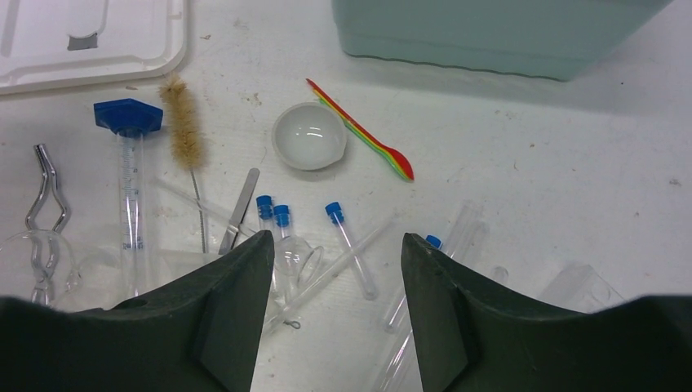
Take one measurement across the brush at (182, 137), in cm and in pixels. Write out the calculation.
Physical size ≈ 2.6 cm
Edges: (170, 140), (200, 134)
Size in pixels = √((200 − 170)² + (140 − 134)²) = 31 px
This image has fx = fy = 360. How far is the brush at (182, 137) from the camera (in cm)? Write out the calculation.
Depth = focal length × physical size ÷ size in pixels = 360 × 2.6 ÷ 31 = 30.2 cm
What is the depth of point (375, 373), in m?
0.267
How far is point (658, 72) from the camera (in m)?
0.363
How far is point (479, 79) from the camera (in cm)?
35.7
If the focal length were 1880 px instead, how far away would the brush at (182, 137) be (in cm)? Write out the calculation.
Depth = focal length × physical size ÷ size in pixels = 1880 × 2.6 ÷ 31 = 157.7 cm
